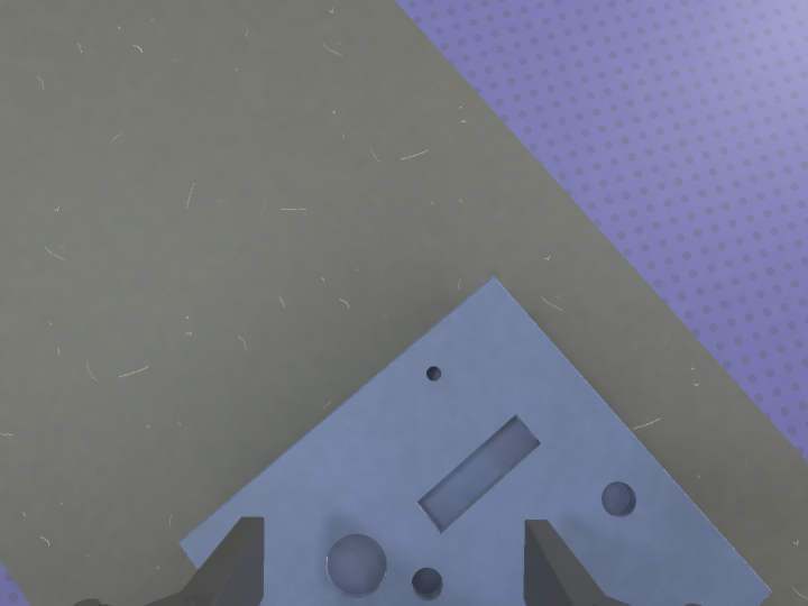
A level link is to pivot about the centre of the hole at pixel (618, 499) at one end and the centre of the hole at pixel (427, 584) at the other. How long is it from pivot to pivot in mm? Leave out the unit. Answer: 67
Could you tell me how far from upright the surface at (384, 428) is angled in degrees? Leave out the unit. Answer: 90
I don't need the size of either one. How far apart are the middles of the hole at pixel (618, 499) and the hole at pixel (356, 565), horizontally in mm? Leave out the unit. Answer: 87
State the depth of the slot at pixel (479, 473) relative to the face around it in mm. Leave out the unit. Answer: 6
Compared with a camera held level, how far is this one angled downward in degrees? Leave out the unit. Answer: 81
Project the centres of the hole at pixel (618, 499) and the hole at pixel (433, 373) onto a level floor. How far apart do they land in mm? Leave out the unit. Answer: 72
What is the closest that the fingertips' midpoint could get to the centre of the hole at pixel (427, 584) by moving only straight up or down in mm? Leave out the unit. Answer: 20
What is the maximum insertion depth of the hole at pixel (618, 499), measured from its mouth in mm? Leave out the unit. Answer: 5
